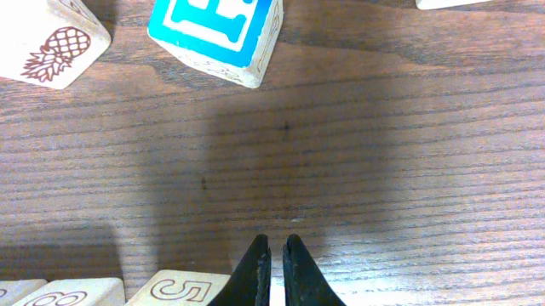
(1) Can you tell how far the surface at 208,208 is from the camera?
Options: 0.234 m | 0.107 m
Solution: 0.107 m
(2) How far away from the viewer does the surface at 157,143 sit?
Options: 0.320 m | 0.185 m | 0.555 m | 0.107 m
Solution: 0.107 m
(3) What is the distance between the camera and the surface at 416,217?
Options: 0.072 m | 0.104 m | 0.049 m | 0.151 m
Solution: 0.104 m
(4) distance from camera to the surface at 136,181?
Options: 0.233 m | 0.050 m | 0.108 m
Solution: 0.108 m
